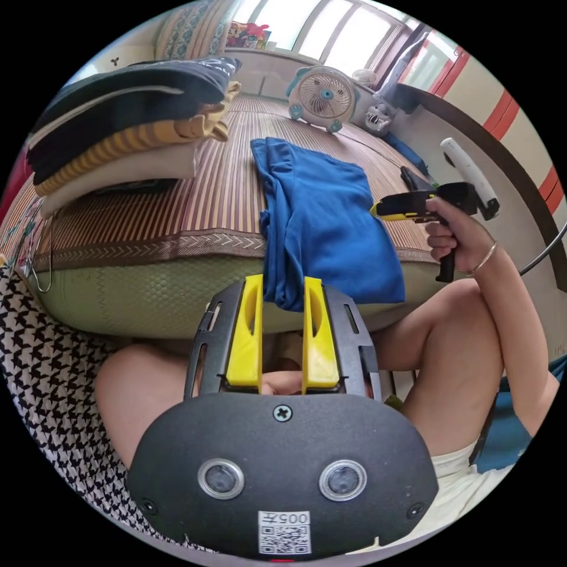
Q1. Of the spot at pixel [361, 205] and the spot at pixel [235, 194], which sits deeper in the scene?
A1. the spot at pixel [361, 205]

Q2. Is the camera more than 150 mm away from the spot at pixel [338, 377]?
A2. no

Q3. How far is the spot at pixel [338, 171] from me, looking through this camera in millimetres? A rough figure will do.
A3. about 294 mm

